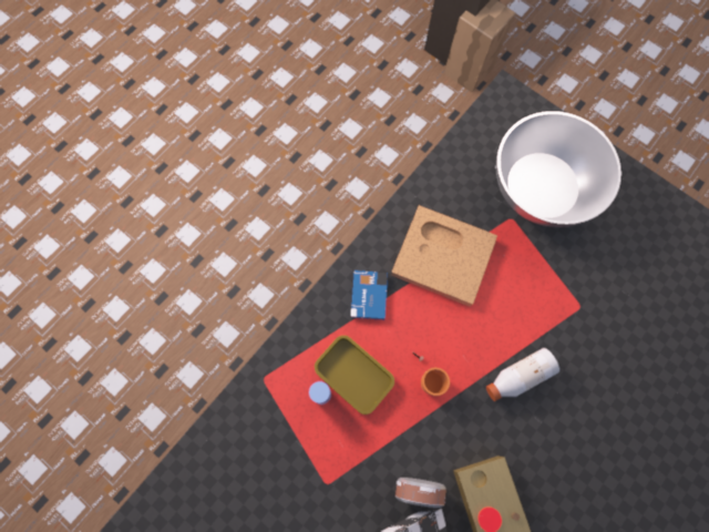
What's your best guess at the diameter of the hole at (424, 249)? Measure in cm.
2.2
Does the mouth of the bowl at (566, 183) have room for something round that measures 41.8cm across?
no
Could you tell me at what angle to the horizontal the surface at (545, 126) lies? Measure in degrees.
69
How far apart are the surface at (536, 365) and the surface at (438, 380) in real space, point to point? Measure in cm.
18.5
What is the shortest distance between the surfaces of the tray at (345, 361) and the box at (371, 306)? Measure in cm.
4.0
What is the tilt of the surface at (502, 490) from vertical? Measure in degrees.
90
